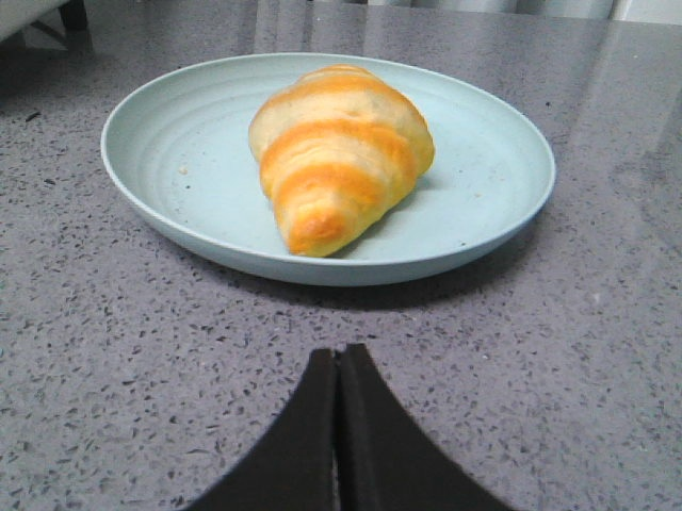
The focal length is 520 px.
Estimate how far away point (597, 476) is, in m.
0.147
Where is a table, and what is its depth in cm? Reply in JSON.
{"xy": [598, 350], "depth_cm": 18.4}
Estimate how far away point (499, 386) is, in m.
0.168
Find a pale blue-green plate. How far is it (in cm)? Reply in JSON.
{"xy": [160, 160], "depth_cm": 25.1}
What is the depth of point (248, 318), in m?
0.183
